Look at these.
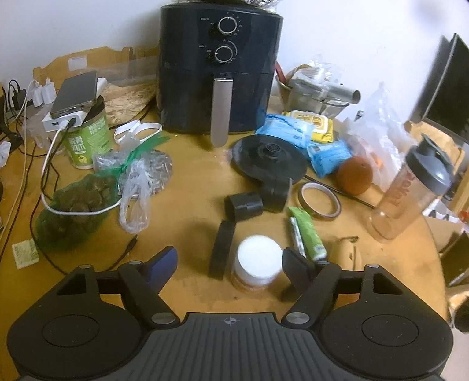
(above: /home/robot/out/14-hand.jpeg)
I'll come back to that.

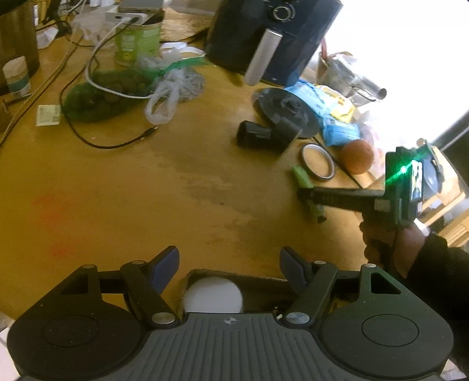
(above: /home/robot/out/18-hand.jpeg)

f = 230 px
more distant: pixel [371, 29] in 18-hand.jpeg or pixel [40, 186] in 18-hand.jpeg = pixel [371, 29] in 18-hand.jpeg
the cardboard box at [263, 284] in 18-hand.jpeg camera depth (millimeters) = 219
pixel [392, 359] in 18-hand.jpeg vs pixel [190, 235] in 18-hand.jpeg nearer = pixel [392, 359] in 18-hand.jpeg
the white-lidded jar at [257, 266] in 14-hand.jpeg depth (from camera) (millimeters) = 216
